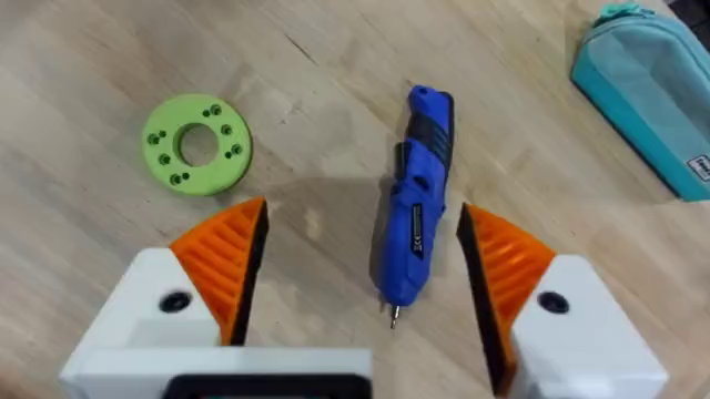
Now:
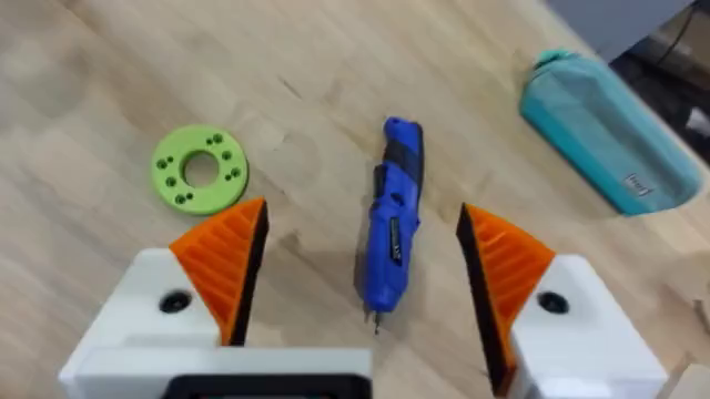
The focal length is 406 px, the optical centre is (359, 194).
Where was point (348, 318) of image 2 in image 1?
[362, 308]
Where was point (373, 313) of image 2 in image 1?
[389, 305]
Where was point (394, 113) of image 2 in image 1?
[420, 79]
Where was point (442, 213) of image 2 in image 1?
[470, 194]
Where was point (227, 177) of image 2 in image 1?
[228, 155]
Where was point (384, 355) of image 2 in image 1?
[399, 345]
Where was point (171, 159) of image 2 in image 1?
[163, 133]
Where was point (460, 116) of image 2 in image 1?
[498, 82]
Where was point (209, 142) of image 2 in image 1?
[205, 114]
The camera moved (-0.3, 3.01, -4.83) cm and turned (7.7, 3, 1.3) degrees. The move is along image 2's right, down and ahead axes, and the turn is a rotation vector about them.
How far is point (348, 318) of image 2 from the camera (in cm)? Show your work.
Match in image 1: (362, 308)
Lens distortion: small
Without the rotation = (362, 308) rotated by (-7.7, -3, -1.3) degrees = (344, 370)
Parallax in y = 370 − 318 = 52 px
Pixels from centre = 370 − 194 = 176 px
Depth = (focal length × move down − pixels from centre × move ahead) / parallax = (406 × 3.01 − 176 × (-4.83)) / 52 = (1222.06 − (-850.08)) / 52 = 2072.14 / 52 = 39.8 cm
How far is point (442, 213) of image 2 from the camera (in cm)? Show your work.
Match in image 1: (470, 194)
Lens distortion: small
Without the rotation = (470, 194) rotated by (-7.7, -3, -1.3) degrees = (449, 246)
Parallax in y = 246 − 213 = 33 px
Pixels from centre = 246 − 194 = 52 px
Depth = (focal length × move down − pixels from centre × move ahead) / parallax = (406 × 3.01 − 52 × (-4.83)) / 33 = (1222.06 − (-251.16)) / 33 = 1473.22 / 33 = 44.6 cm
